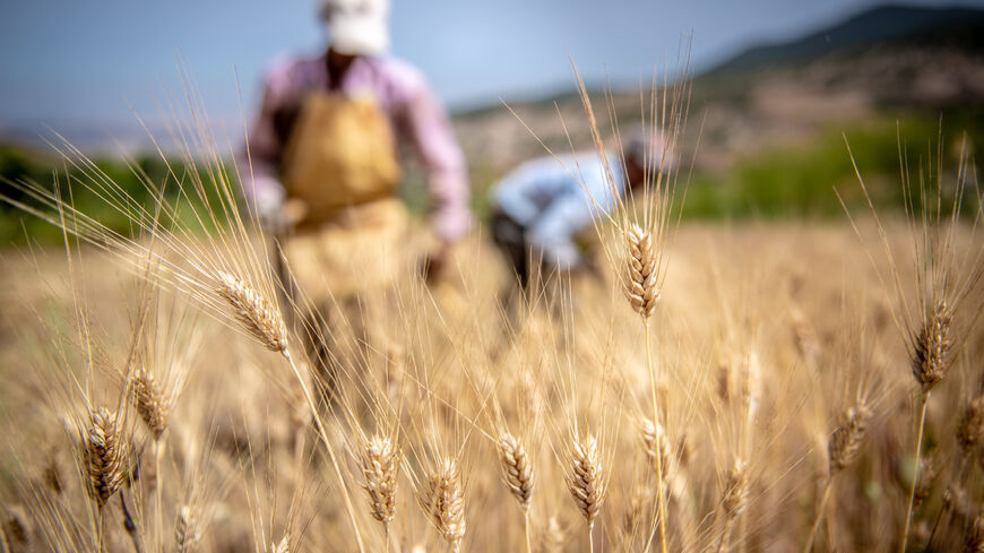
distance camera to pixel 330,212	113.0 cm.
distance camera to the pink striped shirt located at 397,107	114.8 cm.
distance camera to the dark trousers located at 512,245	191.6 cm.
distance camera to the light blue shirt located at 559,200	170.4 cm.
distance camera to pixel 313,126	106.1 cm.
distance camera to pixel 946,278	60.5 cm.
